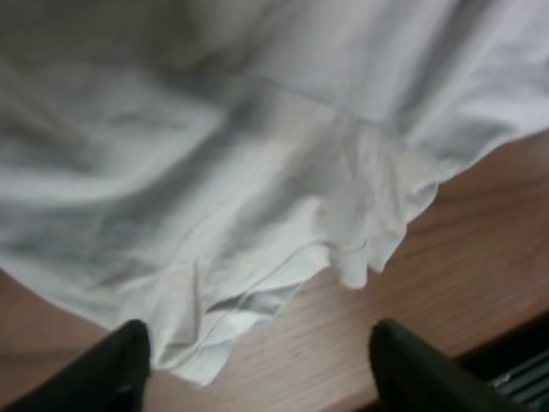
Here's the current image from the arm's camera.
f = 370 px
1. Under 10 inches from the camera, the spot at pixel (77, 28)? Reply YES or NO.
YES.
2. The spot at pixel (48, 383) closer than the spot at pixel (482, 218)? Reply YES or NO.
YES.
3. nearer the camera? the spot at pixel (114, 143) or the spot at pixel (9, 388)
The spot at pixel (114, 143).
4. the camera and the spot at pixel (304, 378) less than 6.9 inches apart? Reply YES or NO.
NO.
